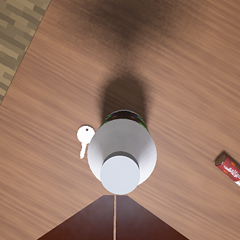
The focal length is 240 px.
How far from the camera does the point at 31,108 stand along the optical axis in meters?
0.359

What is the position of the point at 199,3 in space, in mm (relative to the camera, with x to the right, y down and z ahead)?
(110, -160, 334)

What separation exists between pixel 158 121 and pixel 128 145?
0.523ft

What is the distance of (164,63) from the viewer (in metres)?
0.345

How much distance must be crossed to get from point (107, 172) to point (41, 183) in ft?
0.758

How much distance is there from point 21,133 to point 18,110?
0.115 ft

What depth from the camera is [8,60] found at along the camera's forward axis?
1234 mm

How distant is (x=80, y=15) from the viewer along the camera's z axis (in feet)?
1.117

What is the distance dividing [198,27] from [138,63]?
3.78 inches

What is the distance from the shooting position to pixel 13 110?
361mm

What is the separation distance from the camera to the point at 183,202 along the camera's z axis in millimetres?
370

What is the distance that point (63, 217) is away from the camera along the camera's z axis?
380 millimetres

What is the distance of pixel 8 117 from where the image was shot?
0.362 m

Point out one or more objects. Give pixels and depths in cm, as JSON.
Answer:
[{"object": "key", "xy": [84, 137], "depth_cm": 35.9}, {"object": "bottle", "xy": [120, 162], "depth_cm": 18.0}, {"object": "battery", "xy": [239, 176], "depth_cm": 34.1}]

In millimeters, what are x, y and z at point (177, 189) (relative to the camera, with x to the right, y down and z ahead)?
(87, 105, 368)
